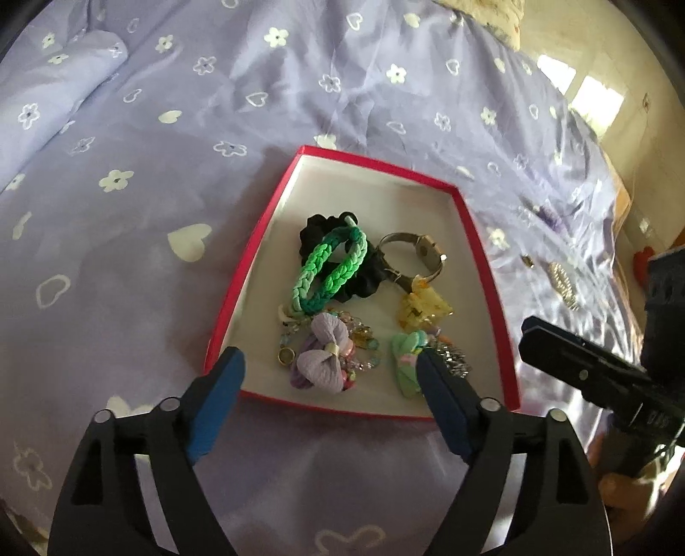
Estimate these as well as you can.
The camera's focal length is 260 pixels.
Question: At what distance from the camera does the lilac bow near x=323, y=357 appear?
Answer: 13.9 cm

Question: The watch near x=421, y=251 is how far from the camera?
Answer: 24.1 cm

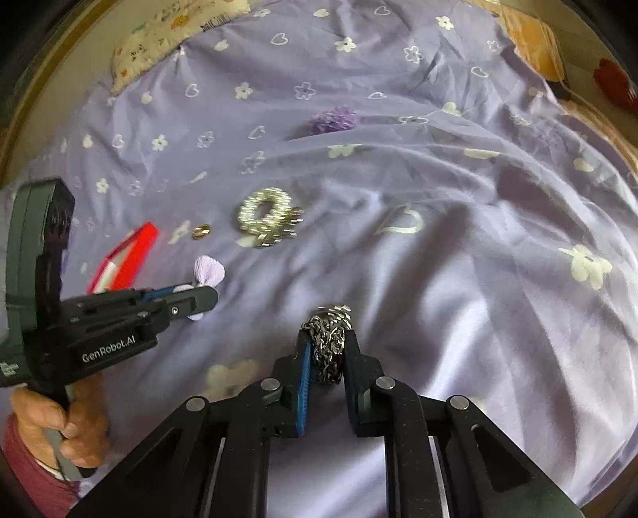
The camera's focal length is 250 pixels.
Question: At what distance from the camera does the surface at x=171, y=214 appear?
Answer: 34.9 cm

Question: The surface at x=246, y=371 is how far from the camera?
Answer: 13.1 cm

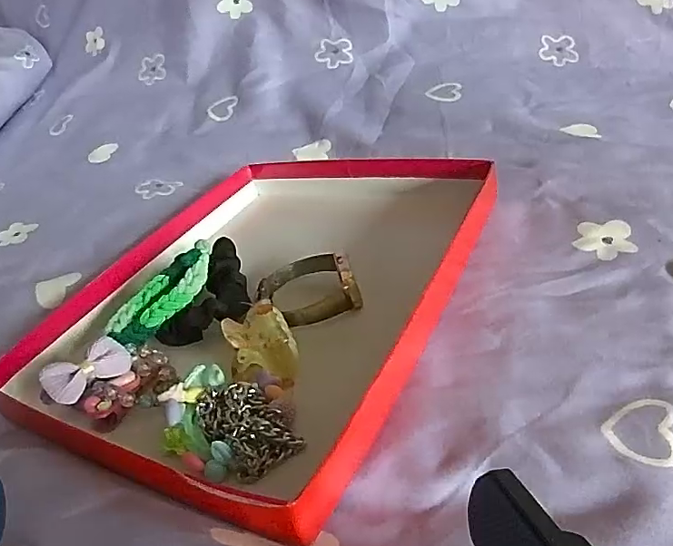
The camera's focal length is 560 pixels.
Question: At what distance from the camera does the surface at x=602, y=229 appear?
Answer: 32.4 cm

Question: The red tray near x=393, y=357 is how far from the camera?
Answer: 22.1 cm

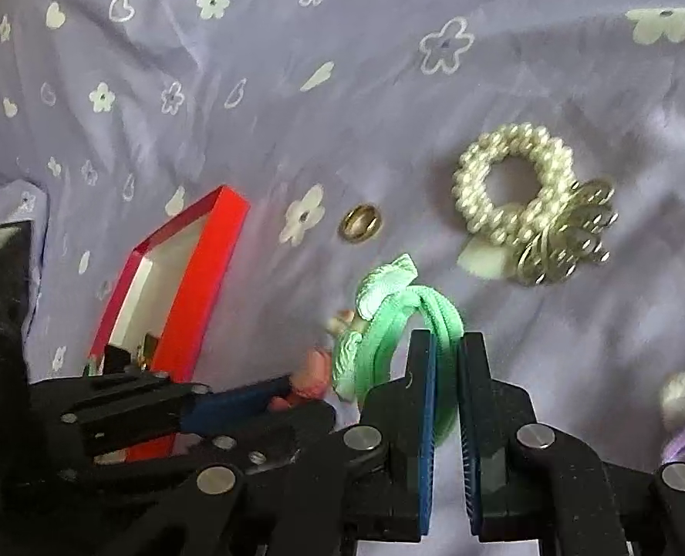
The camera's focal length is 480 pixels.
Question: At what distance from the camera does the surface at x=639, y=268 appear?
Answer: 13.9 cm

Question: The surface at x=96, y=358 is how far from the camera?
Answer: 44.5 cm

